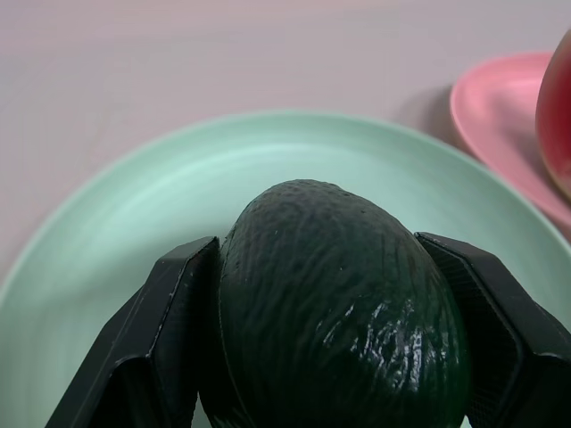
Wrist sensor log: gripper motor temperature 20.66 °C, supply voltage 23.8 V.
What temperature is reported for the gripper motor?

The gripper motor temperature is 20.66 °C.

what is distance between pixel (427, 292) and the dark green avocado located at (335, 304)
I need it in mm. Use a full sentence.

Going straight from pixel (427, 292) to the dark green avocado located at (335, 304) covers 19 millimetres.

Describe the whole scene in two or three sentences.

A dark green, glossy avocado-like object sits between two black gripper fingers, in front of a pale mint green plate. At the right edge, part of a round red object can be seen with a pink plate. The surface underneath is pale and pinkish grey.

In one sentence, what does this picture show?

A close-up of a dark green avocado-like object between black gripper fingers over a mint green plate, with a pink plate and a red object partly visible at the right.

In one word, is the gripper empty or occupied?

Occupied

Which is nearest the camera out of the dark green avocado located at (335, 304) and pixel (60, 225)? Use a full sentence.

Comparing the dark green avocado located at (335, 304) with pixel (60, 225), the nearer to the camera is the dark green avocado located at (335, 304).

